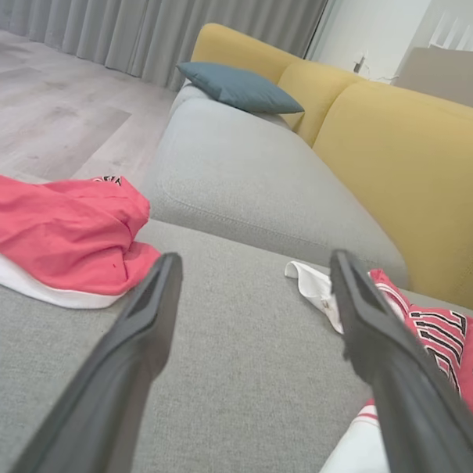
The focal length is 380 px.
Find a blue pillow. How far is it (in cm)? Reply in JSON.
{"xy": [238, 88], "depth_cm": 165.8}
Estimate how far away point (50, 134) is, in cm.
154.0
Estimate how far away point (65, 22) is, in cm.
321.0
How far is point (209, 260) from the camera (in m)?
0.424
